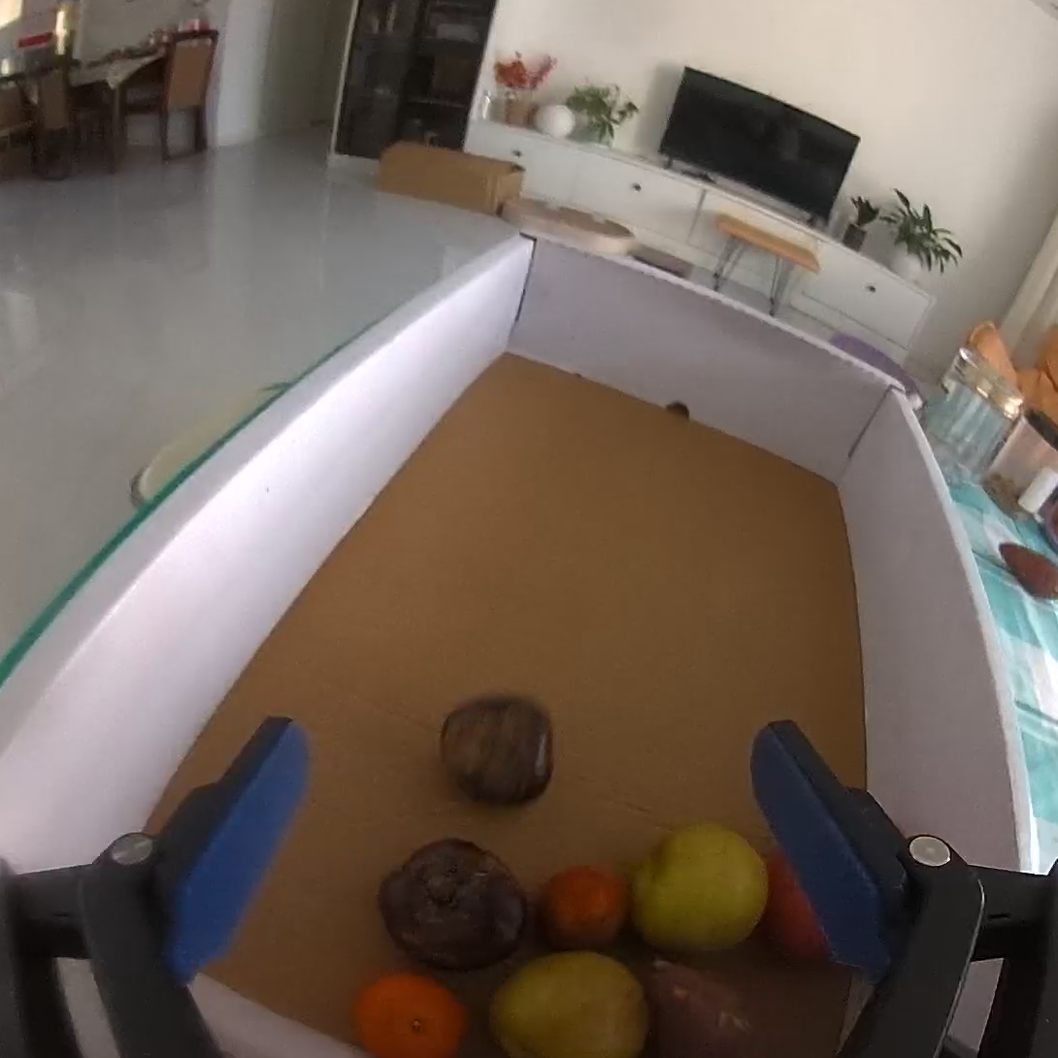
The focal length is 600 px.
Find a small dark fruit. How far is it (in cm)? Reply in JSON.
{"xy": [494, 742], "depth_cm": 19.8}
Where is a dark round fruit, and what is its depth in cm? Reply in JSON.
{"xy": [450, 904], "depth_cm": 15.9}
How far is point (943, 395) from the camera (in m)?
0.487
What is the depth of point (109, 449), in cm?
113.3
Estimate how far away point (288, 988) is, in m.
0.145
